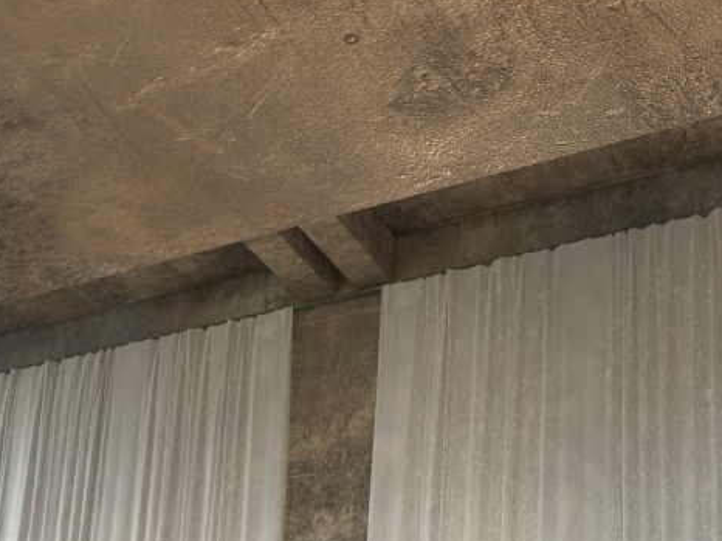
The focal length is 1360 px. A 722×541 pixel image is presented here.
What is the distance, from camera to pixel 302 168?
482 cm

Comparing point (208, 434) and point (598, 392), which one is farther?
point (208, 434)

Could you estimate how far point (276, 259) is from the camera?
14863mm

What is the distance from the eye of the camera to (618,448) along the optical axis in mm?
12826

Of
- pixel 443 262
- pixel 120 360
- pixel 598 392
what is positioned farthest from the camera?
pixel 120 360

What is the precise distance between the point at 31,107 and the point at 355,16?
1136mm

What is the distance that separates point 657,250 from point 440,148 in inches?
367

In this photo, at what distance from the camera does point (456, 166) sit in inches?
189

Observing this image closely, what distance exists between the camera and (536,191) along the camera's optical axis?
14640 mm

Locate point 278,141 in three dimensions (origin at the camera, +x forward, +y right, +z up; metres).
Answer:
(4.70, -0.28, 0.42)

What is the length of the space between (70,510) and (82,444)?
2.71 feet

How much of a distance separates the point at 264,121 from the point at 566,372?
9248mm

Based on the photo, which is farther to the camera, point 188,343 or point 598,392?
point 188,343

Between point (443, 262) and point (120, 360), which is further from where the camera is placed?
point (120, 360)

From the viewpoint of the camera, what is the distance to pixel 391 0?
4133 mm

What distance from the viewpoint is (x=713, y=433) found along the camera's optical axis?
12447mm

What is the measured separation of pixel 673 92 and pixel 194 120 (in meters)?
1.49

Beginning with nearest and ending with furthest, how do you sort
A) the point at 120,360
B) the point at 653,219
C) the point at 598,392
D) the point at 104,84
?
1. the point at 104,84
2. the point at 598,392
3. the point at 653,219
4. the point at 120,360

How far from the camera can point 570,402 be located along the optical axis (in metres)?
13.3

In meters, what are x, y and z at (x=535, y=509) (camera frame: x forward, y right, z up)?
(12.89, 1.65, -2.22)

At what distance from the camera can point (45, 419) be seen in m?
16.3

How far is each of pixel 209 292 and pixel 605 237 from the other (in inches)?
188

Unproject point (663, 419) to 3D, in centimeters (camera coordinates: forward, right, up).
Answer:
(1273, 275, -136)
